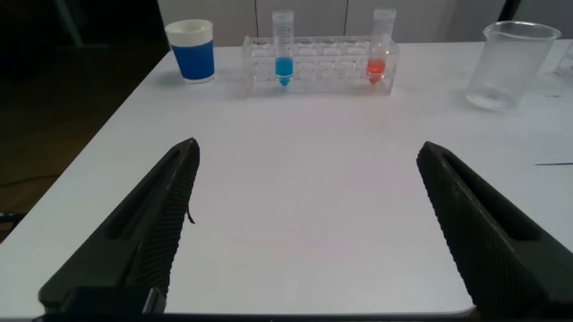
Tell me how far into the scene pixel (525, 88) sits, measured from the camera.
Roughly 41.2 cm from the viewpoint.
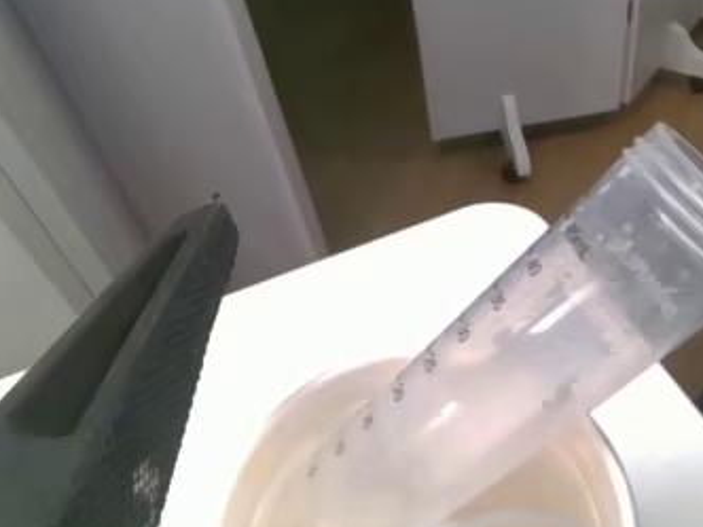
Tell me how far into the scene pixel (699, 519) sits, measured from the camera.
Roughly 18.9 cm from the viewpoint.
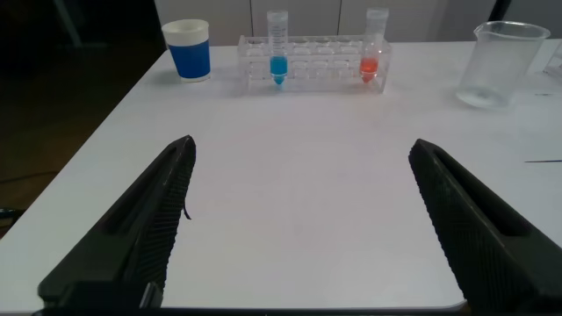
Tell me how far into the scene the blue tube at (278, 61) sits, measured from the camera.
Roughly 44.3 cm from the viewpoint.
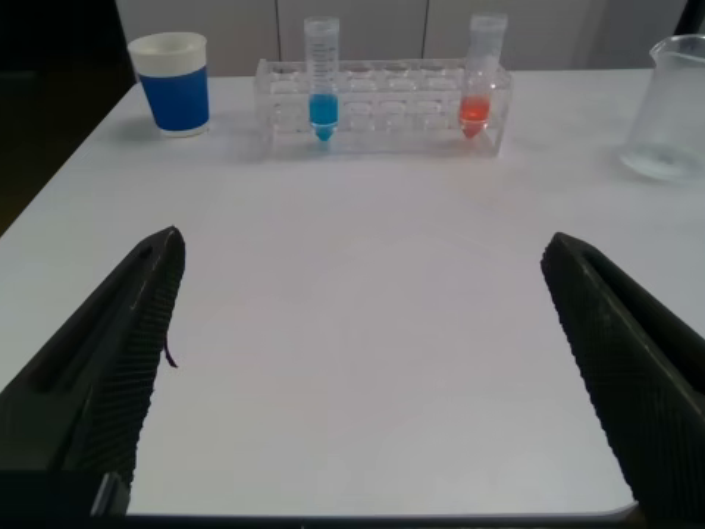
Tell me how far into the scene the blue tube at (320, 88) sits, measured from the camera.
Roughly 44.1 cm from the viewpoint.
